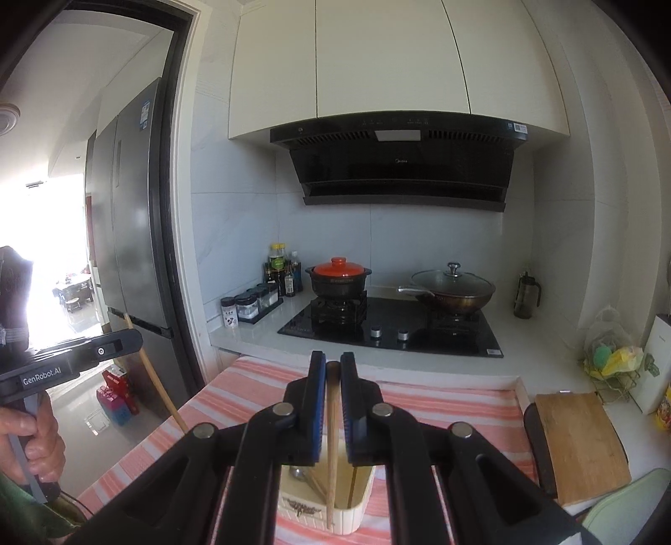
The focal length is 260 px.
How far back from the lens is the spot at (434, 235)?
The spot at (434, 235) sits 1058 mm from the camera.

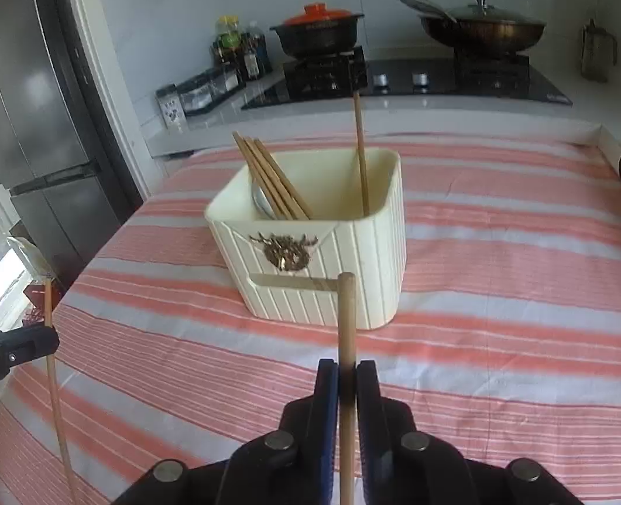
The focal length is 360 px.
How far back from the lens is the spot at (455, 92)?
The spot at (455, 92) sits 648 mm from the camera.

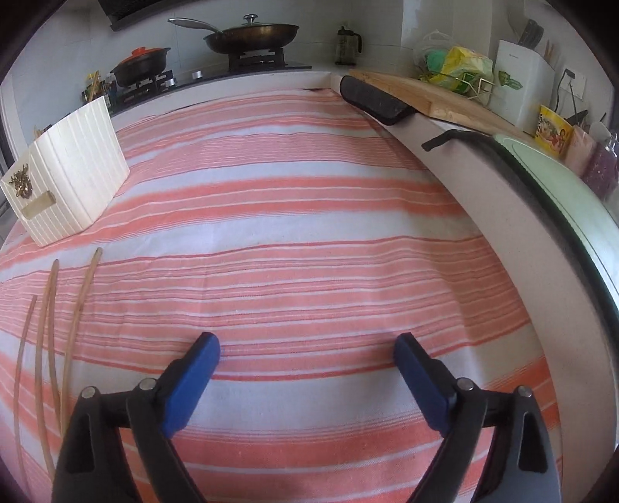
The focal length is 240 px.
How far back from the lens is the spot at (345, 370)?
The spot at (345, 370) sits 103 mm from the camera.

